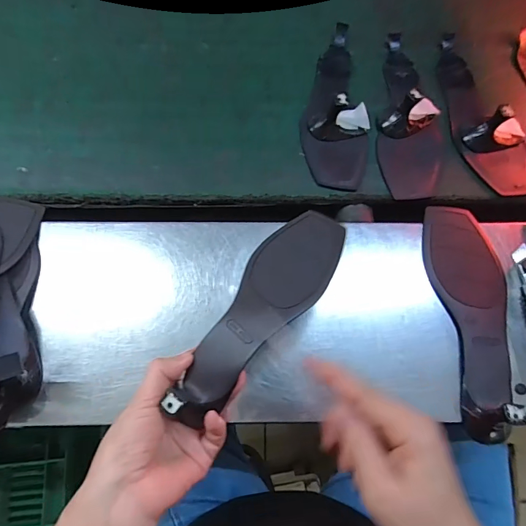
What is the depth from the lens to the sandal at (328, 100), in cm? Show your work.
Edges: (337, 23), (336, 190)
Actual span parallel to the image plane ≈ 20.1 cm
Span in pixels = √((337 - 336)² + (190 - 23)²) = 167 px
Focal length ≈ 390 px
Depth = focal length × actual span / span in pixels = 390 × 20.1 / 167 = 46.9 cm
